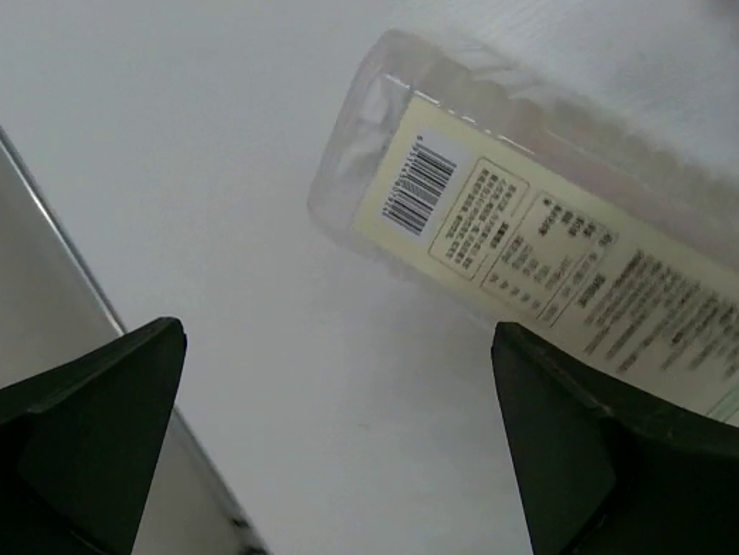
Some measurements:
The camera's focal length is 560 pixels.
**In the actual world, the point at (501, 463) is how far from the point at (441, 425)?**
3.8 centimetres

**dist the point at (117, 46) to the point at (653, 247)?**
30.1 centimetres

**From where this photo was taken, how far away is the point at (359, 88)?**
17.9 centimetres

